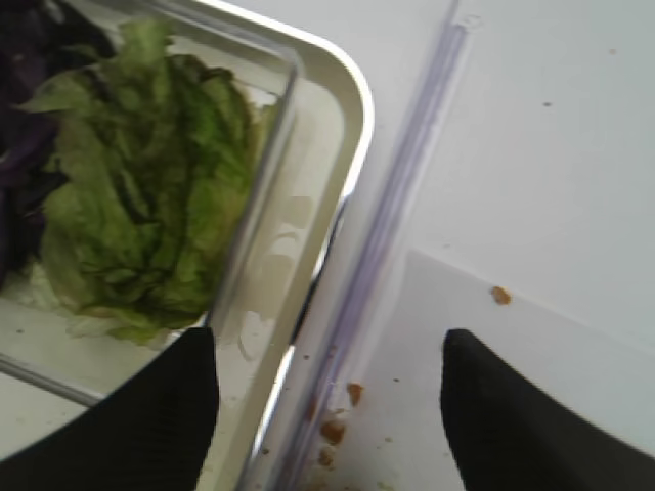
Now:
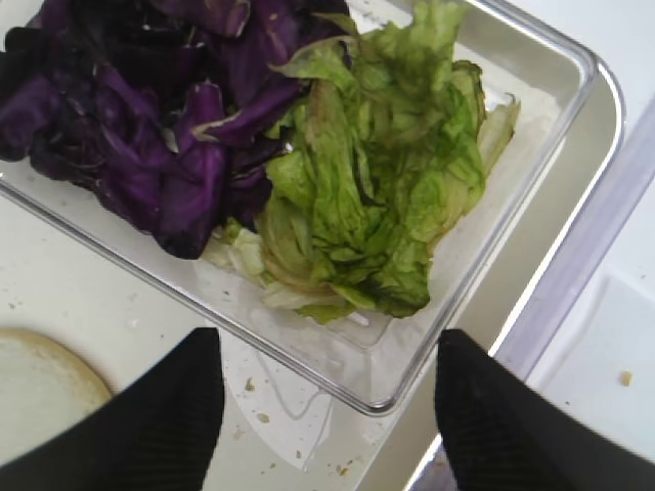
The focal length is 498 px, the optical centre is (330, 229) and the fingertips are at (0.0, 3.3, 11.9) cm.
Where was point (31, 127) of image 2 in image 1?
out of view
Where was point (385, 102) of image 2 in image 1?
[128, 122]
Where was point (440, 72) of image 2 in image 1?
[156, 86]
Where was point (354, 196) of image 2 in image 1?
[122, 217]
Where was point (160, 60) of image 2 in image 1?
out of view
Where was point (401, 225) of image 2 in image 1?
[177, 237]
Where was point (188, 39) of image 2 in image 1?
out of view
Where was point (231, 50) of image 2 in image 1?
out of view
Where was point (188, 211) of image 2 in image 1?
out of view
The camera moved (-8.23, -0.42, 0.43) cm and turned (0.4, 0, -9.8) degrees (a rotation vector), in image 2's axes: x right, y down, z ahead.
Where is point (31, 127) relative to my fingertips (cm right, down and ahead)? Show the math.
Match in image 1: out of view, so can't triangulate
Depth ≈ 18.5 cm
Right of the camera = (x − centre x) × depth ÷ focal length = (31 − 330) × 18.5 ÷ 498 = -11.1 cm
Down from the camera = (y − centre y) × depth ÷ focal length = (127 − 229) × 18.5 ÷ 498 = -3.8 cm
From the fingertips = (right, down, depth) − fingertips = (-11.1, -3.8, 18.5) − (0.0, 3.3, 11.9) = (-11.1, -7.1, 6.6) cm
Between the fingers? no
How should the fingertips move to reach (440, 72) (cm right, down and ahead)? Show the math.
Match in image 1: (156, 86)
Lens distortion: small
Without the rotation = (156, 86) rotated by (-0.4, 0, 9.8) degrees = (183, 62)
Parallax in x = 183 − 440 = -257 px
Pixels from centre = 183 − 330 = -147 px
Depth = (focal length × move right − pixels from centre × move ahead) ÷ parallax = (498 × (-8.23) − (-147) × 0.43) ÷ (-257) = (-4098.54 − (-63.21)) ÷ (-257) = -4035.33 ÷ (-257) = 15.7 cm
Right of the camera = (x − centre x) × depth ÷ focal length = (440 − 330) × 15.7 ÷ 498 = 3.5 cm
Down from the camera = (y − centre y) × depth ÷ focal length = (72 − 229) × 15.7 ÷ 498 = -4.9 cm
From the fingertips = (right, down, depth) − fingertips = (3.5, -4.9, 15.7) − (0.0, 3.3, 11.9) = (3.5, -8.2, 3.8) cm
Between the fingers? no
